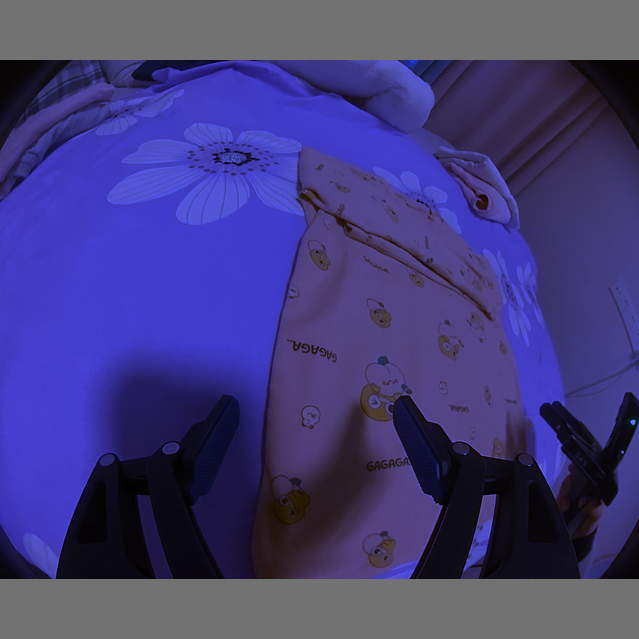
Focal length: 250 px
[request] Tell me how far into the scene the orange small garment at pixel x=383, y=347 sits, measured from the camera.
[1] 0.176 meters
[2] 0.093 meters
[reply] [1]
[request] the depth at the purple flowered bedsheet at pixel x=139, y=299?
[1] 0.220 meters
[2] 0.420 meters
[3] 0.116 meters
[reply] [3]
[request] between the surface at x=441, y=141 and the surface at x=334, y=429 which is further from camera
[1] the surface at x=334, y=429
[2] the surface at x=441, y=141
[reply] [2]
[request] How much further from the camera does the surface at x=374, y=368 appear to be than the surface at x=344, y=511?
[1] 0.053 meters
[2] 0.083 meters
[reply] [1]
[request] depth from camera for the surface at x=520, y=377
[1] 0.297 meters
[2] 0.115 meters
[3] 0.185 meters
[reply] [1]
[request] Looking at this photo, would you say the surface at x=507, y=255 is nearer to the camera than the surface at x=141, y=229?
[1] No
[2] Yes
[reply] [1]
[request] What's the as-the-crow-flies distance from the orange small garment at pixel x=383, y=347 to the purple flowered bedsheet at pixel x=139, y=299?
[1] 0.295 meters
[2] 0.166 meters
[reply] [2]
